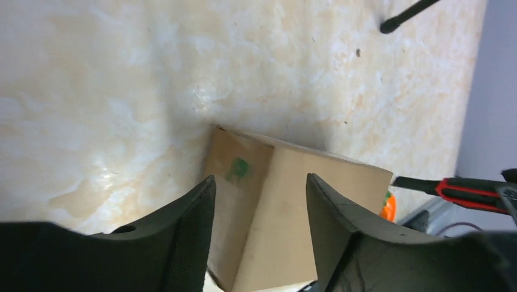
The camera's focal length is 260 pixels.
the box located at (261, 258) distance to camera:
0.197 m
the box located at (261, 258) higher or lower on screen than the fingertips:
lower
